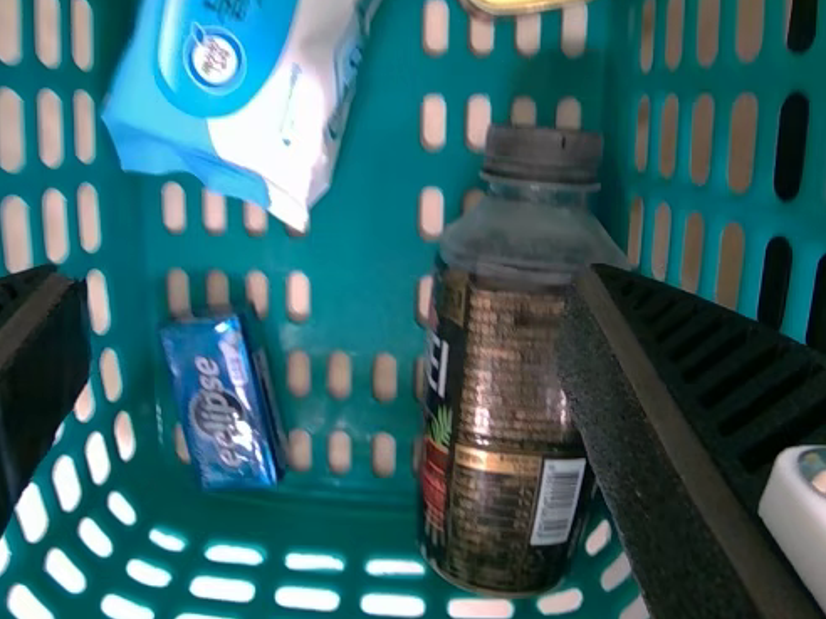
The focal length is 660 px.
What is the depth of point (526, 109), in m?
0.26
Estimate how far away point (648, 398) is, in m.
0.08
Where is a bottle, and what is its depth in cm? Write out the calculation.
Position in the image: (501, 405)
Opposite edges: (485, 593), (549, 130)
Apparent size = √((549 − 485)² + (593 − 130)²) = 467 px
Actual size ≈ 16.1 cm
Distance from the camera = focal length × actual size / apparent size = 660 × 16.1 / 467 = 22.8 cm
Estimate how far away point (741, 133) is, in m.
0.17
